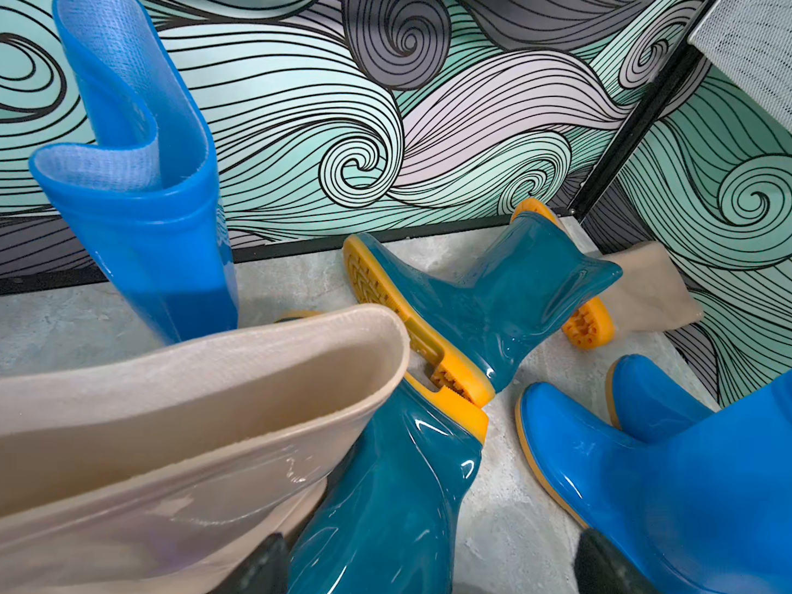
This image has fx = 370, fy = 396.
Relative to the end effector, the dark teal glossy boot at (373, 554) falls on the left.
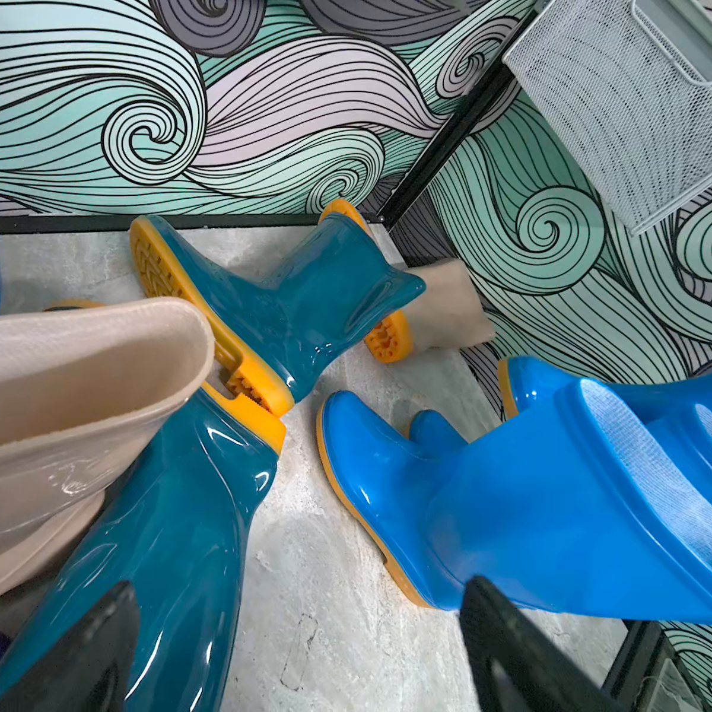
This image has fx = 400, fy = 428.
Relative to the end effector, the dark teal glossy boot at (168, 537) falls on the left.
